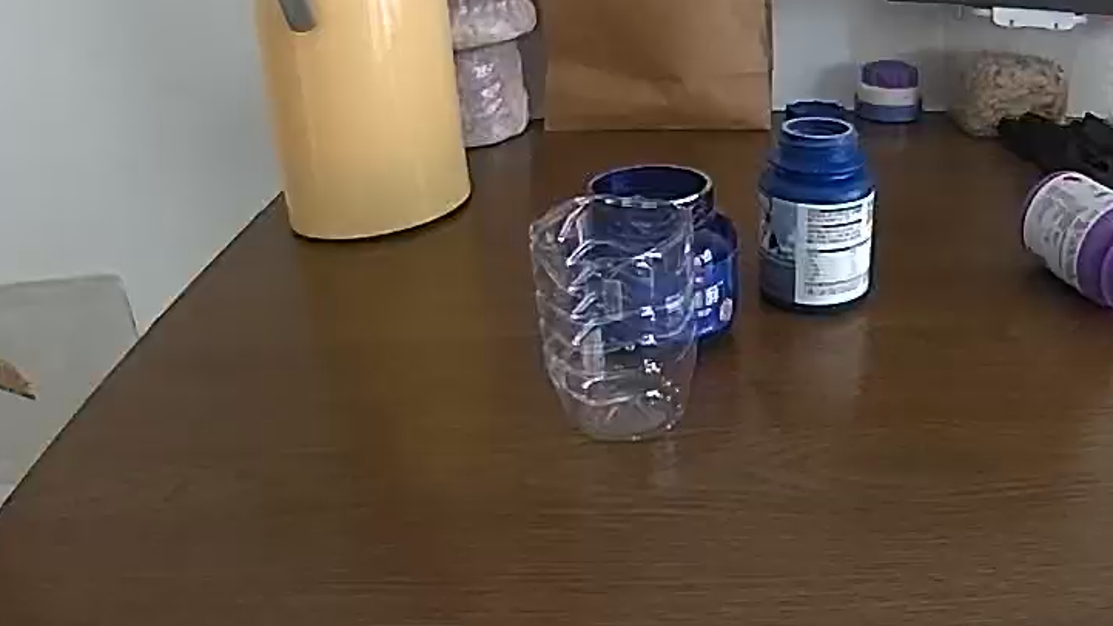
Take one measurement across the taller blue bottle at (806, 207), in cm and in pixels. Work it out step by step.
Actual span ≈ 6.0 cm
Endpoints: (760, 207), (874, 207)
Span in the image = 874 − 760 = 114 px
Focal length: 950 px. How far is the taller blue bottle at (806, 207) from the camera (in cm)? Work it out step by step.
Distance = focal length × actual span / span in the image = 950 × 6.0 / 114 = 50.0 cm
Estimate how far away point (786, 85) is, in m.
0.874
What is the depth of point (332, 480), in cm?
39.9
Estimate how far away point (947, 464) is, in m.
0.401
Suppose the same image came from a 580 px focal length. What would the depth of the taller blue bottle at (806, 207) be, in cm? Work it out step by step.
Distance = focal length × actual span / span in the image = 580 × 6.0 / 114 = 30.5 cm
